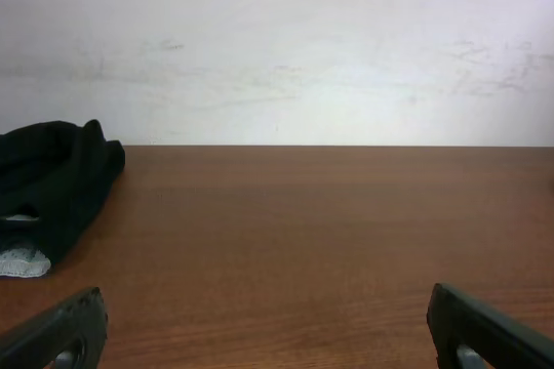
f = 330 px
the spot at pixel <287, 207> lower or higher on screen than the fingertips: higher
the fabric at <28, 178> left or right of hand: left
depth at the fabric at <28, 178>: 349 mm
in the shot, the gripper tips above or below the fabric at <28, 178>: below
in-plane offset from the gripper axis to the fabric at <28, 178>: 256 mm left, 76 mm down
